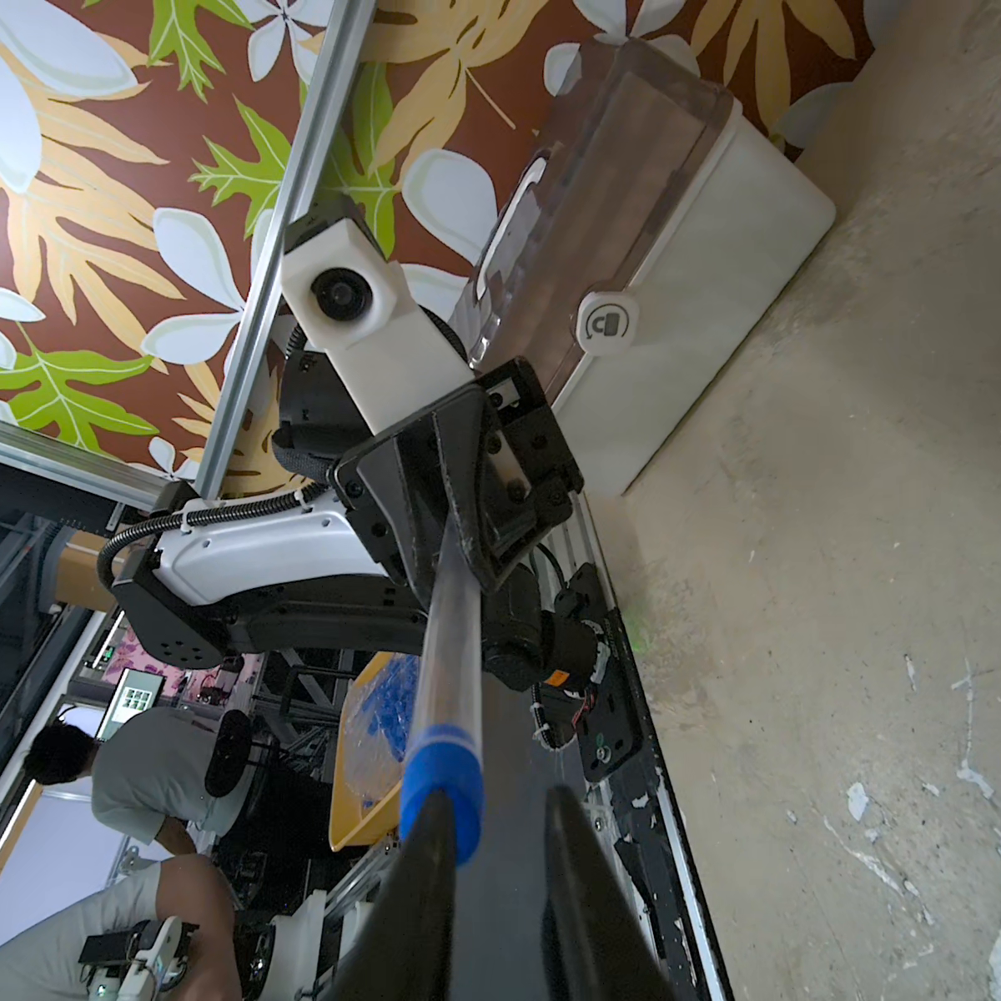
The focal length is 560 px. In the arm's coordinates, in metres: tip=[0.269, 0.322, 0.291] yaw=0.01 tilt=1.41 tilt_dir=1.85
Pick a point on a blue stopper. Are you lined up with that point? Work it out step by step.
Blue stopper: at (440, 770)
Where the gripper would land, going straight down: (499, 819)
Offset right in the image ≈ 0.000 m
Offset up in the image ≈ 0.005 m
Image right, in the arm's axes = (cos(yaw), sin(yaw)) = (cos(0.01), sin(0.01)) = (1.000, 0.010)
Image up, in the arm's axes = (-sin(yaw), cos(yaw)) = (-0.010, 1.000)
Move = offset right · image right + offset up · image up = 0.000 · (1.000, 0.010) + 0.005 · (-0.010, 1.000) = (0.000, 0.005) m
Target = tip + move = (0.269, 0.322) + (0.000, 0.005) = (0.269, 0.327) m
Length of the move = √(0.000² + 0.005²) = 0.005 m
Lined up (within 0.02 m)? 0.005 < 0.02, so yes
